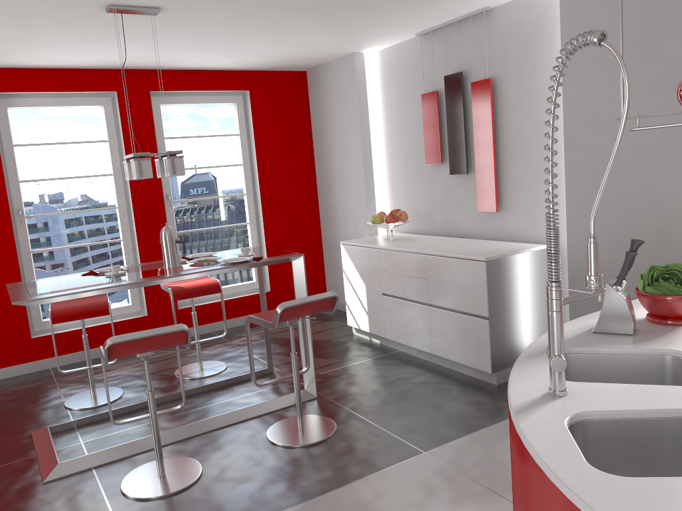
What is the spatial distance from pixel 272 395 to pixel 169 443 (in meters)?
0.84

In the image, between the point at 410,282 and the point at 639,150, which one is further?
the point at 410,282

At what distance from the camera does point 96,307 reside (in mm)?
4185

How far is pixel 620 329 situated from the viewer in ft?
6.72

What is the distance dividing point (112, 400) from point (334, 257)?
9.39 feet

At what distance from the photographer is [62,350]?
5.32 metres

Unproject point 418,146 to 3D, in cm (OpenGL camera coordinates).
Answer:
(69, 98, -528)

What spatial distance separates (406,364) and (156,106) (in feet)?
11.2

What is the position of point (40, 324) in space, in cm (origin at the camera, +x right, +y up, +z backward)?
(-270, -62, -530)

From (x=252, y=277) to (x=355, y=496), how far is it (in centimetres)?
382

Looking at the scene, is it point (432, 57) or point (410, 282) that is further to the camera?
point (432, 57)

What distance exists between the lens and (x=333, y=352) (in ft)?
16.4

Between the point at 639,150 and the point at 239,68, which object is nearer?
the point at 639,150

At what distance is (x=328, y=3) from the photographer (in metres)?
3.85

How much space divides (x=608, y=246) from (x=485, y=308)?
2.77 feet

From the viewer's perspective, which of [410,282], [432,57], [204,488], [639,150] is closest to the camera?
[204,488]

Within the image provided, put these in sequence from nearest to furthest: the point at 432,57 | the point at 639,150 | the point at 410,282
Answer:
the point at 639,150
the point at 410,282
the point at 432,57

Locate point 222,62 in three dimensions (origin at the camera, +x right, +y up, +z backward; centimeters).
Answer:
(-110, 179, -548)

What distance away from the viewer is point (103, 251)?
5546 millimetres

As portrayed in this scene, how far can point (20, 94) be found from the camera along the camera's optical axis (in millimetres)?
5097

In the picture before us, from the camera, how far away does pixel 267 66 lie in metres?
5.91

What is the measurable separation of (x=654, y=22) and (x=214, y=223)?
4.27m

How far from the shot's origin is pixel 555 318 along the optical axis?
1.55m
